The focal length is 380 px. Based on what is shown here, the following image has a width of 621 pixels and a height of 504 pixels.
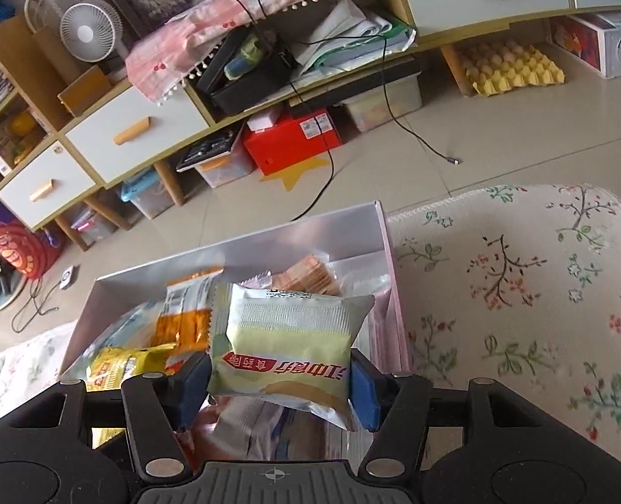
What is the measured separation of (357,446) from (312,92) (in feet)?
2.716

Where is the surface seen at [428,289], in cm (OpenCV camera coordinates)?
(7.4, 2.3, 22.8)

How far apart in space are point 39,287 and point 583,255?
157.2 centimetres

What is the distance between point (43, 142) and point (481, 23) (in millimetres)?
1198

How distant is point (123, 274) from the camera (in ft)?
0.936

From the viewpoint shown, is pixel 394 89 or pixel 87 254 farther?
pixel 87 254

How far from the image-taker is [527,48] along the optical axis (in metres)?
0.889

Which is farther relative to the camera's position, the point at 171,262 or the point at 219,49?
the point at 219,49

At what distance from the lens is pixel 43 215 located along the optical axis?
3.306 ft

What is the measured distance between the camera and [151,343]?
230mm

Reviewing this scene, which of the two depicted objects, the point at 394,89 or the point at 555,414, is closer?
the point at 555,414

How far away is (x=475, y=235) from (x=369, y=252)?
0.075 meters

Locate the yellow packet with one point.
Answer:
(124, 363)

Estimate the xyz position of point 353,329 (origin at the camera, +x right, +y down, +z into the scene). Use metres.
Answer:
(0.016, 0.027, 0.131)

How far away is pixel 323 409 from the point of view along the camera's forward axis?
0.394ft

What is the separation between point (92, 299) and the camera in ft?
0.932

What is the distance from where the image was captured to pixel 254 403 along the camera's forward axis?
0.171 meters

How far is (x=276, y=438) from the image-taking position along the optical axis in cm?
16.3
